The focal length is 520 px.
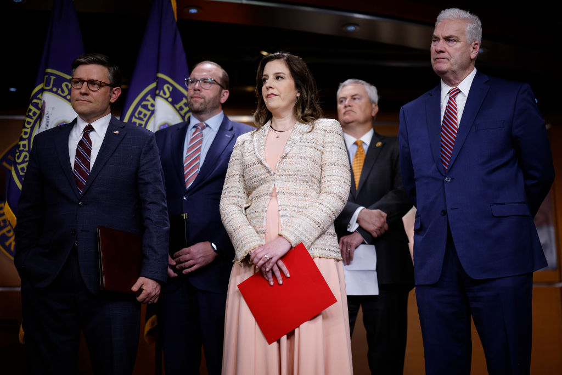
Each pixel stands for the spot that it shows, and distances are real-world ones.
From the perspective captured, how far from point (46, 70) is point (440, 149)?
2430mm

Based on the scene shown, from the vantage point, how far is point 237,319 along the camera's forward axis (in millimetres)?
2053

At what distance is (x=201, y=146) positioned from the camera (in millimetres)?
2934

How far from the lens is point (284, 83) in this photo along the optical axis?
2.29 meters

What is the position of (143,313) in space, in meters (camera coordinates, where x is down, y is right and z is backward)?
(1.14, -1.25, -4.71)

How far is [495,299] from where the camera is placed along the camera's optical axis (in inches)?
82.1

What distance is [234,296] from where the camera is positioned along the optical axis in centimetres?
209

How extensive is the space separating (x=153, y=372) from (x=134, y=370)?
0.74 feet

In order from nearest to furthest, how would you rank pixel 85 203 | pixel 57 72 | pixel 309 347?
pixel 309 347
pixel 85 203
pixel 57 72

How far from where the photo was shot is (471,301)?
2156mm

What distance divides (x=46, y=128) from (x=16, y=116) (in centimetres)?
267

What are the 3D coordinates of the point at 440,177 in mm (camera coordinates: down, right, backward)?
(-43, 701, -2275)

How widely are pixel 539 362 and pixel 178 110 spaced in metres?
3.68

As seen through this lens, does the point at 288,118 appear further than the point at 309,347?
Yes

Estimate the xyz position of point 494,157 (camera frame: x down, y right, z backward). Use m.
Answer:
(-0.13, 0.91, -2.19)

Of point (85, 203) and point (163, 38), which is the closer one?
point (85, 203)

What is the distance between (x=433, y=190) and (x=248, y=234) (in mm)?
862

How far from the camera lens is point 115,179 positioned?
2.32 meters

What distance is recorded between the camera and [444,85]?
2479 mm

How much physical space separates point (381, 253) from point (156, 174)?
132 cm

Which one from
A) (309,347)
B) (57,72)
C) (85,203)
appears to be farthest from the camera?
(57,72)

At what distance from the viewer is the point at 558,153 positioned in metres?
5.85

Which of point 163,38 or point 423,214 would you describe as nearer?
point 423,214
